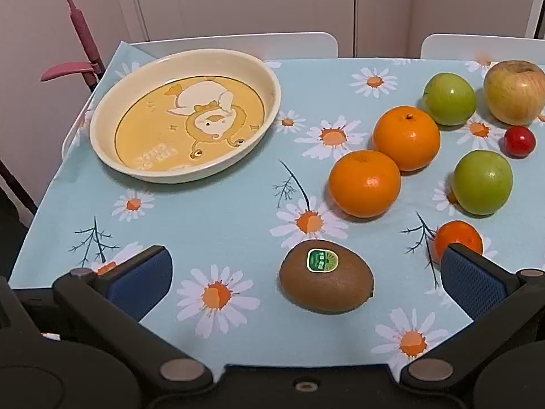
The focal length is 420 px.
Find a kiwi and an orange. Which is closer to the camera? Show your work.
Kiwi: pixel (323, 278), depth ≈ 27.3 cm
Orange: pixel (363, 181), depth ≈ 32.6 cm
Depths: 27.3 < 32.6
Closer to the camera: kiwi
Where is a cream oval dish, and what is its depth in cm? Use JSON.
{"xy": [188, 114], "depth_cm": 44.4}
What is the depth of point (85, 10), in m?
1.127
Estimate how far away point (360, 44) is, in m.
1.489
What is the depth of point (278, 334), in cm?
28.0
